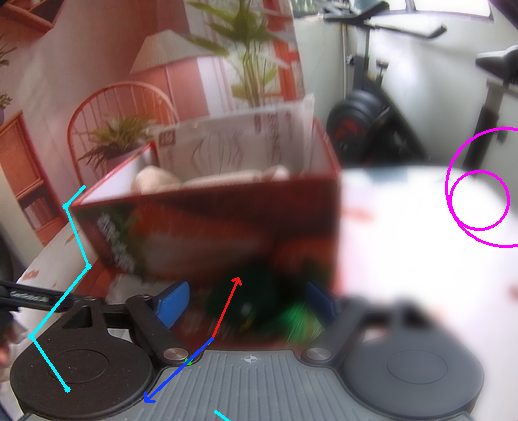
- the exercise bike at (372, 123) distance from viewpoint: 0.859 m
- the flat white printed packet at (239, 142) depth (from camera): 0.369 m
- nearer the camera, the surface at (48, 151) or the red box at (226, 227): the red box at (226, 227)
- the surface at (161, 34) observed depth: 0.593 m
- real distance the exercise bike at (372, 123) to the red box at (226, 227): 0.948 m
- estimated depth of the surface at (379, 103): 0.808 m
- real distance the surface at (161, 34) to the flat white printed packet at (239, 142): 0.632 m
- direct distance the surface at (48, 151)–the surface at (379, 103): 1.333 m
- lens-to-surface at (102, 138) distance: 0.716 m
